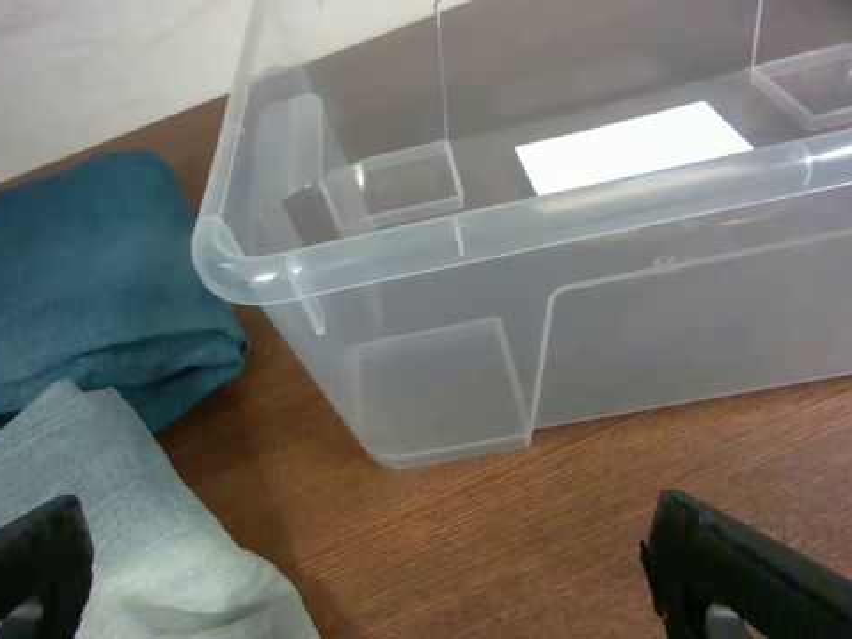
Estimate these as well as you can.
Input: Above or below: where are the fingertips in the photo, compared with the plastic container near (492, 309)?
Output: below
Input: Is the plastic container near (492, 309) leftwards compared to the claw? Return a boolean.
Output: false
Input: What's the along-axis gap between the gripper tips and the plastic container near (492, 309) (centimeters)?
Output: 9.0 centimeters
